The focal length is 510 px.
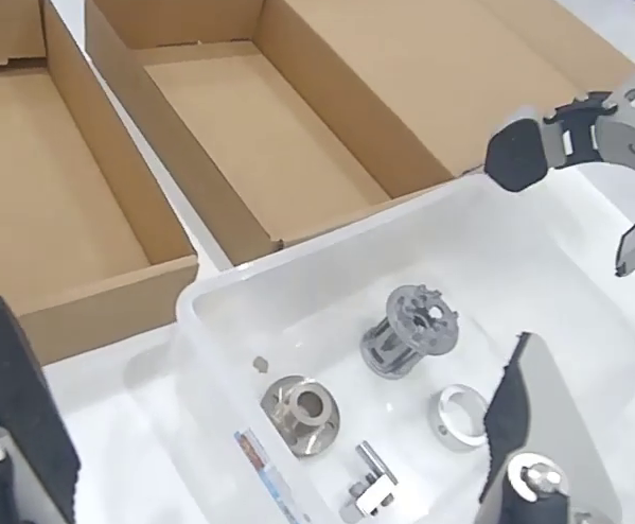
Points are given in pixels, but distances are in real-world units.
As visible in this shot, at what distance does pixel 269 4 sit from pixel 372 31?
11.4cm

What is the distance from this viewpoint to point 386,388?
0.39 meters

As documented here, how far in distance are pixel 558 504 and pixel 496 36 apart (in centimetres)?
60.8

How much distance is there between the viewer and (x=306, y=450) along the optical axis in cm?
33.5

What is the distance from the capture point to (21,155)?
1.254 ft

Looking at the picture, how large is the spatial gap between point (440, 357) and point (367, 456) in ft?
0.41

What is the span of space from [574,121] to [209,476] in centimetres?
32.4

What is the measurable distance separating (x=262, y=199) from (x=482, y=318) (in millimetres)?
222

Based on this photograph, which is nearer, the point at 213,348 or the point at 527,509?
the point at 527,509

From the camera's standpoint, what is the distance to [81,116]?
410 mm

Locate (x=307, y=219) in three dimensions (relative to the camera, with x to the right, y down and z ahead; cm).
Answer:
(-0.9, -3.9, 47.1)

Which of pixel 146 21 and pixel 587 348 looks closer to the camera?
pixel 587 348

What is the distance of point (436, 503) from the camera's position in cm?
35.0

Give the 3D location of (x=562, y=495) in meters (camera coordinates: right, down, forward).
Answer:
(0.040, 0.038, 0.084)

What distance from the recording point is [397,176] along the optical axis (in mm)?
513

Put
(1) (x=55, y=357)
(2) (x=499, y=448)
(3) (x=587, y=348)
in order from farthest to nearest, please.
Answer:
(3) (x=587, y=348)
(1) (x=55, y=357)
(2) (x=499, y=448)

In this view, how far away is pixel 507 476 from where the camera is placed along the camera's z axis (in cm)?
8.6

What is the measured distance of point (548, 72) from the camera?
1.913 ft

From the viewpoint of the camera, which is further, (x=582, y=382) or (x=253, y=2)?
(x=253, y=2)

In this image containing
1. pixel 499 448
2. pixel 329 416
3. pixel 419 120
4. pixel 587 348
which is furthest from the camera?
pixel 419 120

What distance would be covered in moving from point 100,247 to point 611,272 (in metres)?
0.52

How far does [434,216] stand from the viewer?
431 mm

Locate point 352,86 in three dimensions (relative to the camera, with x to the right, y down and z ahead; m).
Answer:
(0.033, -0.171, 0.522)
